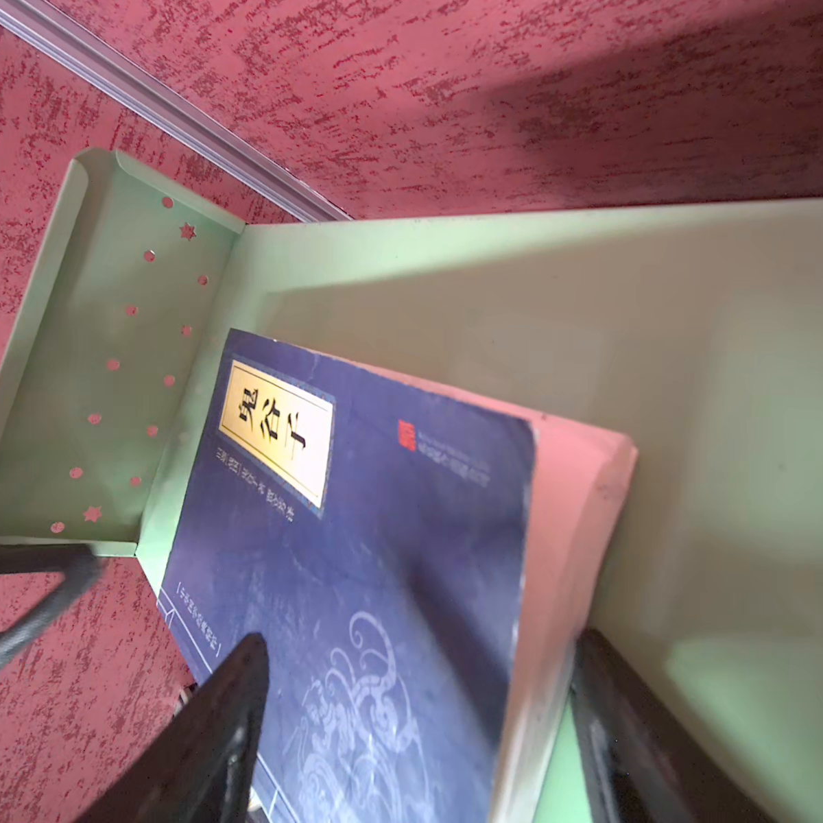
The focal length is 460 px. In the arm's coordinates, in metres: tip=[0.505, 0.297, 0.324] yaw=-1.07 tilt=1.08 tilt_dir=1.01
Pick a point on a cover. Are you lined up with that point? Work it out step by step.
Cover: pixel (349, 544)
Going straight down, the gripper lands at: (421, 662)
Gap right in the image: about -0.023 m
Gap up in the image: about 0.025 m
Image right, in the arm's axes = (cos(yaw), sin(yaw)) = (cos(-1.07), sin(-1.07)) = (0.480, -0.877)
Image up, in the arm's axes = (-sin(yaw), cos(yaw)) = (0.877, 0.480)
Move = gap right * image right + gap up * image up = -0.023 * (0.480, -0.877) + 0.025 * (0.877, 0.480) = (0.011, 0.032) m
Target = tip + move = (0.505, 0.297) + (0.011, 0.032) = (0.516, 0.329) m
Length of the move = sqrt(0.011^2 + 0.032^2) = 0.034 m
Lined up (within 0.02 m)? 0.034 >= 0.02, so no
